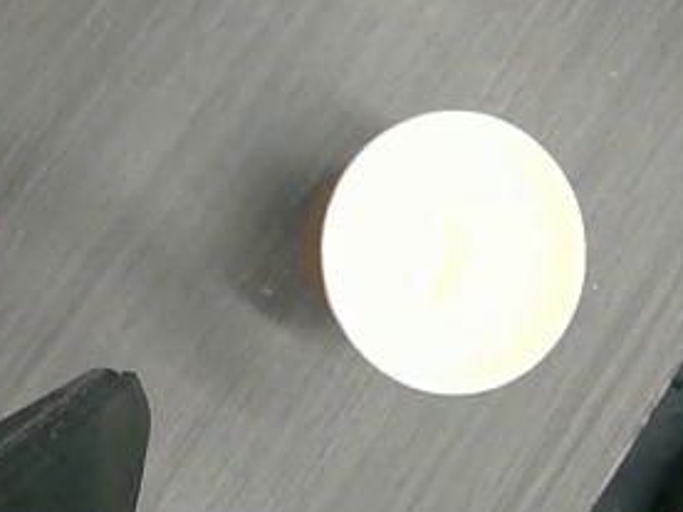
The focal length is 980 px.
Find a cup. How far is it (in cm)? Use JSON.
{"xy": [446, 268], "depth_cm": 39.6}
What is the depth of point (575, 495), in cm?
42.7
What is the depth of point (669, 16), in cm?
43.3
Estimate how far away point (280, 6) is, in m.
0.371
